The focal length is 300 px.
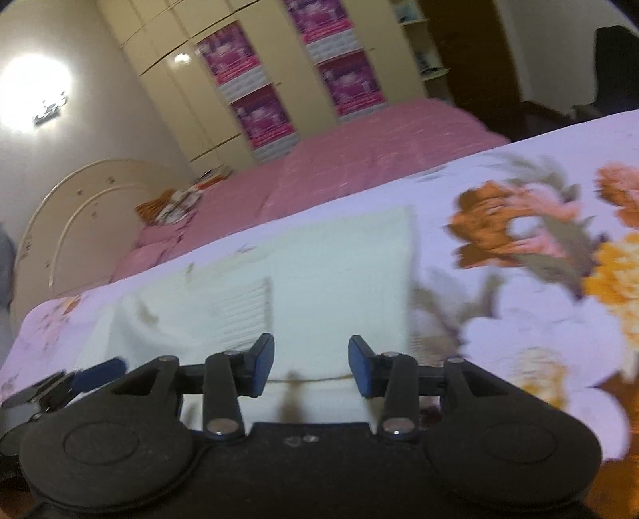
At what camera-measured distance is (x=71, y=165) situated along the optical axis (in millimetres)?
1194

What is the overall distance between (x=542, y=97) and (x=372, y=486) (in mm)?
3210

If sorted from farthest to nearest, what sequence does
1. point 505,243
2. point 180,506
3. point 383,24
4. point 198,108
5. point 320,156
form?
point 198,108, point 383,24, point 320,156, point 505,243, point 180,506

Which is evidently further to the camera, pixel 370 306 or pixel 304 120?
pixel 304 120

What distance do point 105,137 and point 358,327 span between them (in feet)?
6.84

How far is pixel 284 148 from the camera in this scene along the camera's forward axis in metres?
2.23

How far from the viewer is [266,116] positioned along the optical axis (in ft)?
6.77

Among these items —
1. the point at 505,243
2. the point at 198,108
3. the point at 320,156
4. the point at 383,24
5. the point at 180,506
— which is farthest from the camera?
the point at 198,108

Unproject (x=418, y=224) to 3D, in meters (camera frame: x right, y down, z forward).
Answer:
(0.088, -0.041, 0.241)

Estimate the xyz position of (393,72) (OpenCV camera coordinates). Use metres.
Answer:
(0.581, -1.476, 1.785)

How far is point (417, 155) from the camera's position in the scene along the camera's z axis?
949 mm

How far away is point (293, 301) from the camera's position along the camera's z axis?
0.24m

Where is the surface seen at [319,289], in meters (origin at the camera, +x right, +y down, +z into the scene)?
(0.004, 0.013, 0.237)

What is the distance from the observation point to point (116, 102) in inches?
60.98

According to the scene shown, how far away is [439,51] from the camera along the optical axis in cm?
187.5

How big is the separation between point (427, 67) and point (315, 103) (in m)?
1.08

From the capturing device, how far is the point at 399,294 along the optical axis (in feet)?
0.65

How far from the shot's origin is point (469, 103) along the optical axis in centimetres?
214.3

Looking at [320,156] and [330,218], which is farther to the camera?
[320,156]

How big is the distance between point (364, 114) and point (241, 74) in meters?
0.98

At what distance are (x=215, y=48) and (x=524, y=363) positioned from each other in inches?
97.13

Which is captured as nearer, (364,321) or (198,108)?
(364,321)

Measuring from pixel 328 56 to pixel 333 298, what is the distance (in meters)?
2.18
